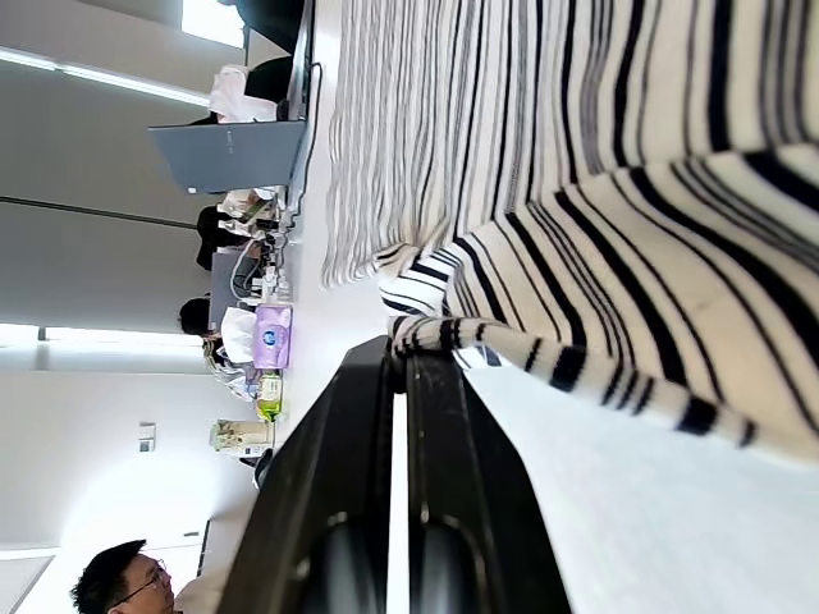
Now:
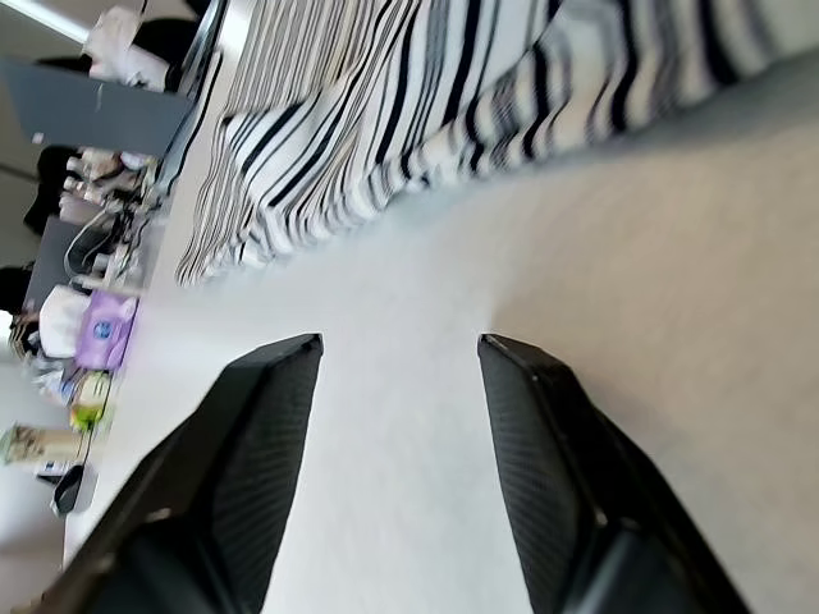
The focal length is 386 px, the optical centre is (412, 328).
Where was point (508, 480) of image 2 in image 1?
on the gripper
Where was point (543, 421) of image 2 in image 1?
on the gripper
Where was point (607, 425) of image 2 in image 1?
on the gripper
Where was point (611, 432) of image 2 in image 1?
on the gripper
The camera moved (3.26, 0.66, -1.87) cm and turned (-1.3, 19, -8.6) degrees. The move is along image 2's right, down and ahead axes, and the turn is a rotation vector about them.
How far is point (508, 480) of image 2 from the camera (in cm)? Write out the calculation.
Same point in image 1: it moves with the camera, so can't triangulate
Depth ≈ 7.8 cm
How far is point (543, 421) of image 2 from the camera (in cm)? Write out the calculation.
Same point in image 1: it moves with the camera, so can't triangulate
Depth ≈ 6.2 cm
